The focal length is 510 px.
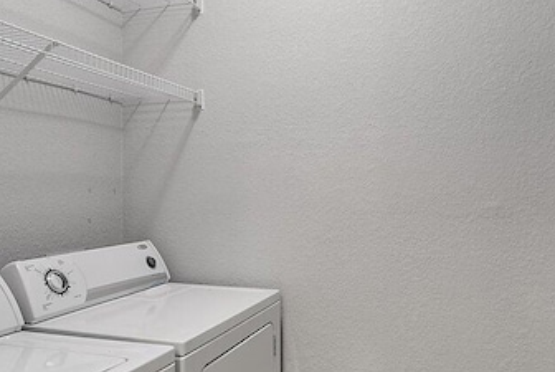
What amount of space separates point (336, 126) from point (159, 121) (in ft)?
2.74

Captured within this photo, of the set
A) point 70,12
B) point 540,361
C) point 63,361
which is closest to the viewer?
point 63,361

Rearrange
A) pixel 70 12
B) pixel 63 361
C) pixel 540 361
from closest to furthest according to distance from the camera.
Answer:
pixel 63 361 → pixel 540 361 → pixel 70 12

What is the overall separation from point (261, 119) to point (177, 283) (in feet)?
2.67

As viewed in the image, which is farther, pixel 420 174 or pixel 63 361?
pixel 420 174

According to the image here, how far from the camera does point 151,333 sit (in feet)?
4.75

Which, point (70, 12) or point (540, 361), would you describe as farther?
point (70, 12)

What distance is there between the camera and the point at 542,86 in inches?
70.8

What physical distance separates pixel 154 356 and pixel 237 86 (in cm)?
128

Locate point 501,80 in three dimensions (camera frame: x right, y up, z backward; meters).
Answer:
(0.82, 0.38, -1.85)

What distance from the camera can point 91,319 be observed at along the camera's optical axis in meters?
1.60

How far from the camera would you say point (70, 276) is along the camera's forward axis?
175 centimetres

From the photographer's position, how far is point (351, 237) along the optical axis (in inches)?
79.8

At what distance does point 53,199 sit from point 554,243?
189 centimetres

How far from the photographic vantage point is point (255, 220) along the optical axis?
2166 mm

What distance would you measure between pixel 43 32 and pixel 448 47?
5.10 ft

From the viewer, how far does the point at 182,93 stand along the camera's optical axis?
2244mm

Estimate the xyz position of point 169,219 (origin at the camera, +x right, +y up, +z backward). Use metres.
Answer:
(-0.49, -0.15, -2.31)

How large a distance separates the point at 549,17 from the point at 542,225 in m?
0.74

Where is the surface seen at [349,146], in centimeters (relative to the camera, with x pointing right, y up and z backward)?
(29, 16, -204)

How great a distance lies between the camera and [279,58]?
214 centimetres

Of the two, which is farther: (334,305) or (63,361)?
(334,305)

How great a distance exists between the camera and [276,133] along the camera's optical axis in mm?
2141
